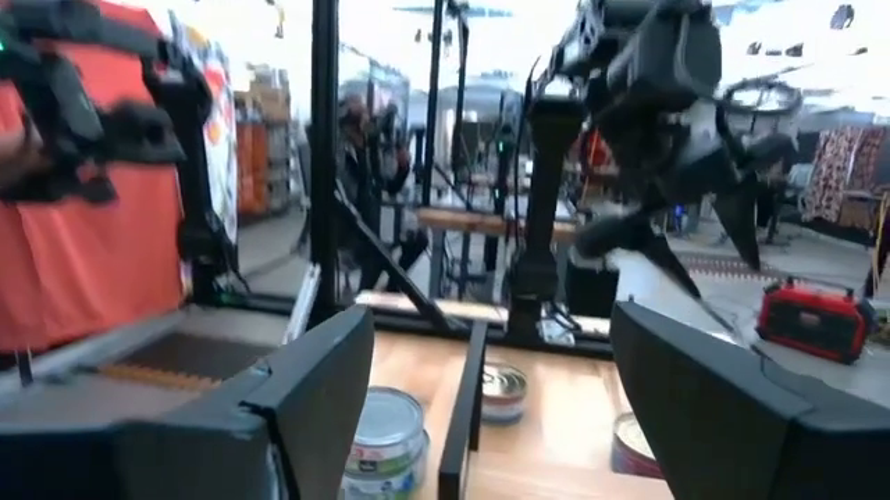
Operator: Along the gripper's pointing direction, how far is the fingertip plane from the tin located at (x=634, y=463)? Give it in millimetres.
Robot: The tin located at (x=634, y=463) lies ahead of the gripper tips, along the gripper axis, by 264mm.
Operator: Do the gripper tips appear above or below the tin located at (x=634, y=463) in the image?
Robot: The gripper tips appear above the tin located at (x=634, y=463) in the image.
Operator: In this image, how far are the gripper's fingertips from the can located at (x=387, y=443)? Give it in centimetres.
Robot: Measured from the fingertips, the can located at (x=387, y=443) is 31cm away.
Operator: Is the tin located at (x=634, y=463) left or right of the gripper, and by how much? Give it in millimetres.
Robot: The sideways correction needed to align the end effector with the tin located at (x=634, y=463) is 184mm right.
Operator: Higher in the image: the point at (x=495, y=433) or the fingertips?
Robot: In the image, the fingertips appear higher than the point at (x=495, y=433).
